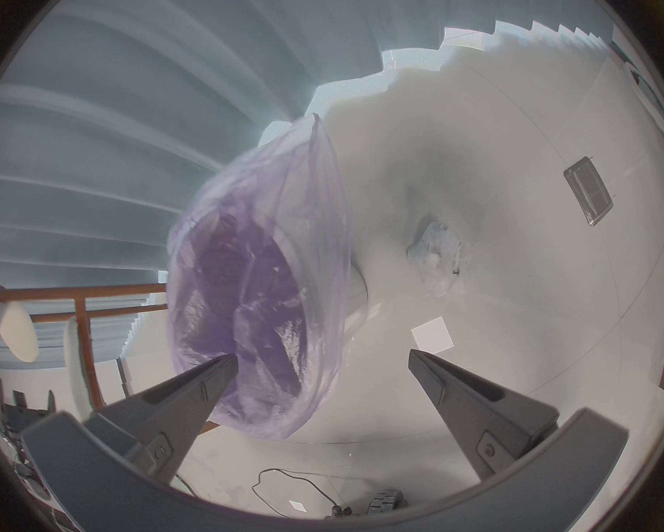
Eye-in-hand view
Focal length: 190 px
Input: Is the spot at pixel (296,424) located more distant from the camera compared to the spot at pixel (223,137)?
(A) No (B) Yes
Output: A
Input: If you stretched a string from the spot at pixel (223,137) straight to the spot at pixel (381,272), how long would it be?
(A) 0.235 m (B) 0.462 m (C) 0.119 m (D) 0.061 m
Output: B
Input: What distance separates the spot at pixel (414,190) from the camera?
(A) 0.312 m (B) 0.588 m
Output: A
